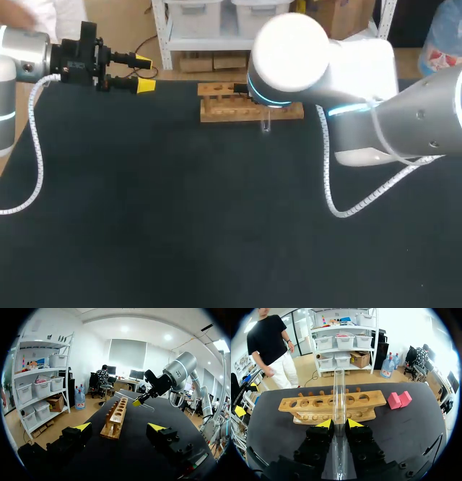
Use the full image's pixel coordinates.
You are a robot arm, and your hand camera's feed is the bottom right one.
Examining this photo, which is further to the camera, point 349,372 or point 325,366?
point 349,372

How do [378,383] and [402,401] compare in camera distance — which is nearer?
[402,401]

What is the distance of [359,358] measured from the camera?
1295 mm

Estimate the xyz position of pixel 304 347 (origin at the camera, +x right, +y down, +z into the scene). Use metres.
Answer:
(-1.587, -1.911, 2.579)

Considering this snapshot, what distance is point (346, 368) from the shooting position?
1.476 m

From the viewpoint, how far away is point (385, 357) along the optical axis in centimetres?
140.5

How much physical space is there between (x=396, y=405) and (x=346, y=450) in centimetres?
20.1

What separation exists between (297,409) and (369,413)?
17.7 centimetres

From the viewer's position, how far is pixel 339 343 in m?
1.014

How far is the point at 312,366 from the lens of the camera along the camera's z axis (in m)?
1.969

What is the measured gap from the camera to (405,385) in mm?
278

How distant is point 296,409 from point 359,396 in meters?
0.130

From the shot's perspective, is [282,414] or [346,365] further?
[346,365]

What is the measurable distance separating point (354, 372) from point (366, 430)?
1.629 m

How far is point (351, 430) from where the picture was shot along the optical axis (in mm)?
72

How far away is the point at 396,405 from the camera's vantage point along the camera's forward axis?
19.2cm

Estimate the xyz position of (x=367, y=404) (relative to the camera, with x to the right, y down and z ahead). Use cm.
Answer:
(4.8, 2.2, 13.3)
